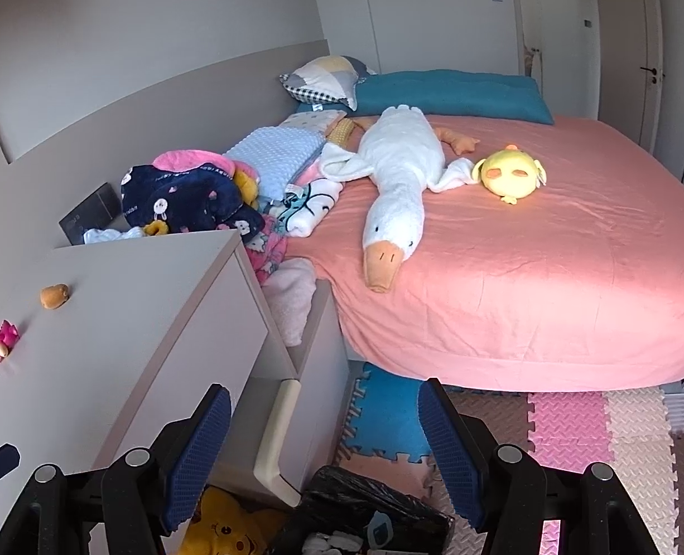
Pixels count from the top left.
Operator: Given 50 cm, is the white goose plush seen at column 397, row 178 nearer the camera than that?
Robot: No.
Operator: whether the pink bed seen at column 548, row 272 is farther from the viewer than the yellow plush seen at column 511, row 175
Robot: No.
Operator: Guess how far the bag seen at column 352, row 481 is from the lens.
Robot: The depth is 63.0 cm.
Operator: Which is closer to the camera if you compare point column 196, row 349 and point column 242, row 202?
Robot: Point column 196, row 349, by the look of it.
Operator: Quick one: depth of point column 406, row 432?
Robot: I'd say 91.6 cm.
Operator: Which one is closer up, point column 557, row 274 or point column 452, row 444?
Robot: Point column 452, row 444 is closest.
